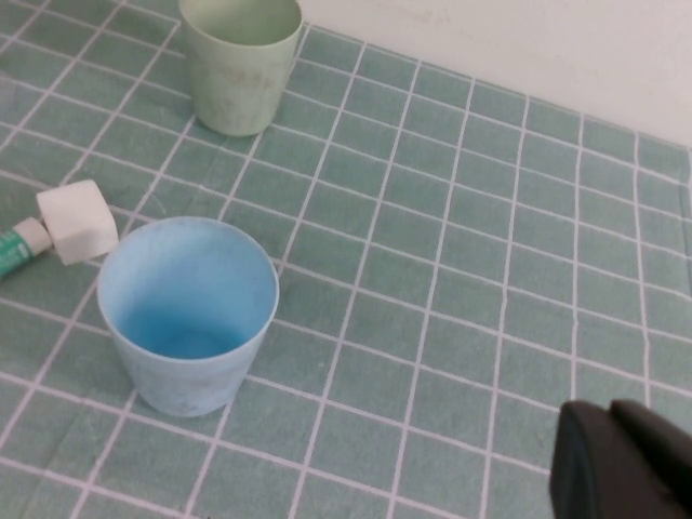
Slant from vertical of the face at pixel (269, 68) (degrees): 7 degrees
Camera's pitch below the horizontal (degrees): 51 degrees
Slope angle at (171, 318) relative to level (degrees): 77 degrees
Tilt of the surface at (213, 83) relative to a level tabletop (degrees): 81 degrees
